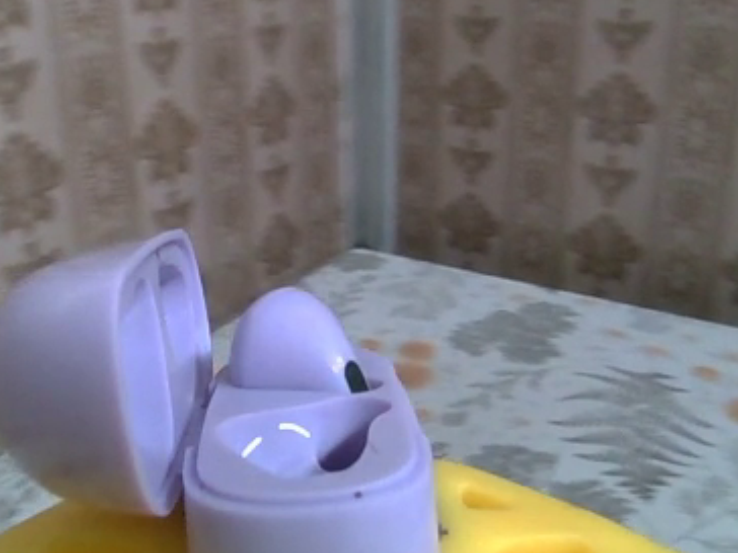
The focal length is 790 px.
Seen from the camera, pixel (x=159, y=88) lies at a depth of 60.5 cm.
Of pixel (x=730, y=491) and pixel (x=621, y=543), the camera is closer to pixel (x=621, y=543).
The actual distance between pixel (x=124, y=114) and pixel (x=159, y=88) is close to 4.1 cm.
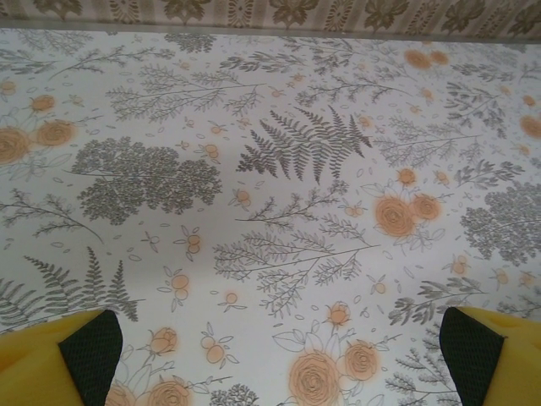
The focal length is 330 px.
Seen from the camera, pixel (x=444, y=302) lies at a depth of 30.0 cm.
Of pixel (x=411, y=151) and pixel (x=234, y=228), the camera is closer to pixel (x=234, y=228).
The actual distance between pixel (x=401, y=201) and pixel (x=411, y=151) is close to 7.3 cm.
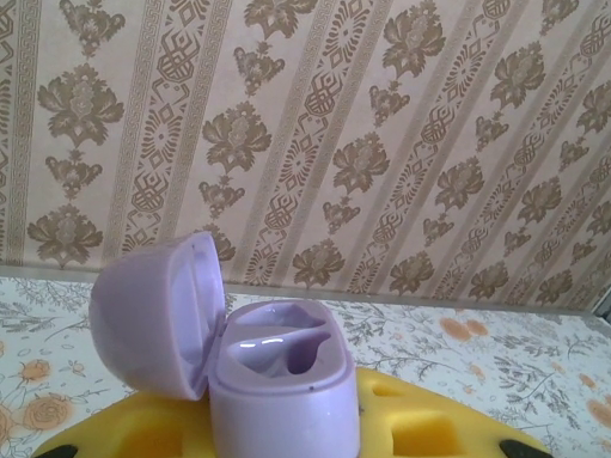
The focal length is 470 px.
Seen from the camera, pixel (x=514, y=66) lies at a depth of 50.3 cm.
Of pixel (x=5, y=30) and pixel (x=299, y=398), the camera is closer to pixel (x=299, y=398).
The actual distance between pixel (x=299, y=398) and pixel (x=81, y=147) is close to 41.5 cm.
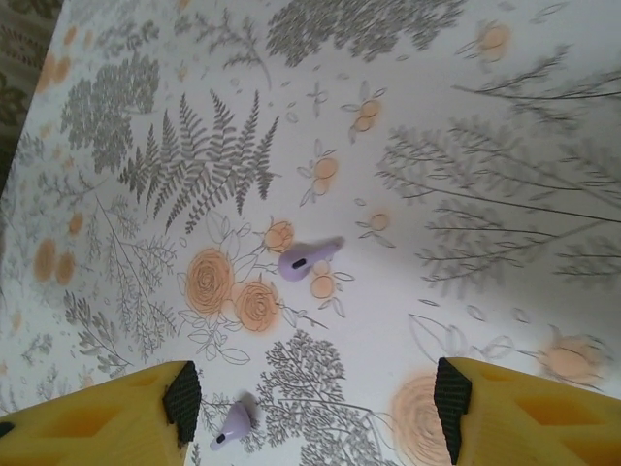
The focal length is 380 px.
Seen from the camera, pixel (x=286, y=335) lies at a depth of 19.4 cm.
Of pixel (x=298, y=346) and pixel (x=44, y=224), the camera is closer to pixel (x=298, y=346).
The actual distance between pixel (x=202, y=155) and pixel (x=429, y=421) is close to 20.3 cm.
